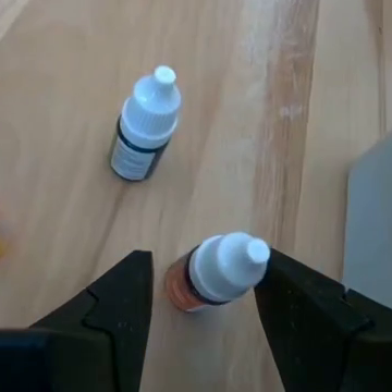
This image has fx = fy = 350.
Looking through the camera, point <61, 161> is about 12 centimetres away.
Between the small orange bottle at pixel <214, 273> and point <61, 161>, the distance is 7 centimetres.
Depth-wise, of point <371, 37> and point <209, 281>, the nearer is point <209, 281>.
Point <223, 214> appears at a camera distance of 14 centimetres.
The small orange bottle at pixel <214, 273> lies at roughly 9 centimetres from the camera.
